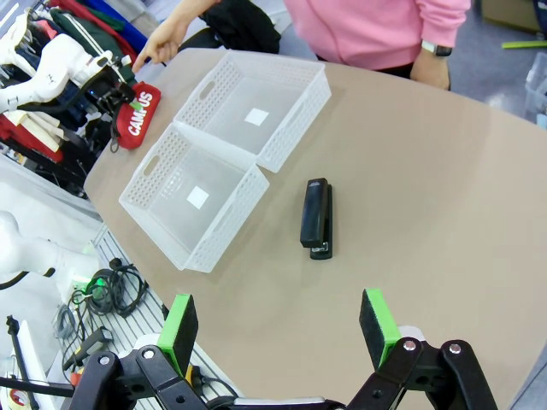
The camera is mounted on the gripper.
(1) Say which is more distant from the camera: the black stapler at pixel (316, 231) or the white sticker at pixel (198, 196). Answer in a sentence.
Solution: Of the black stapler at pixel (316, 231) and the white sticker at pixel (198, 196), the one farther from the camera is the white sticker.
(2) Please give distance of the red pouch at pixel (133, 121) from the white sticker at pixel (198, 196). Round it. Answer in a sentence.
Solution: The Euclidean distance from the red pouch at pixel (133, 121) to the white sticker at pixel (198, 196) measures 39 cm.
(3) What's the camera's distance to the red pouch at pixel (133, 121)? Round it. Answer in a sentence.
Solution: The estimated depth of the red pouch at pixel (133, 121) from the camera is 81 cm.
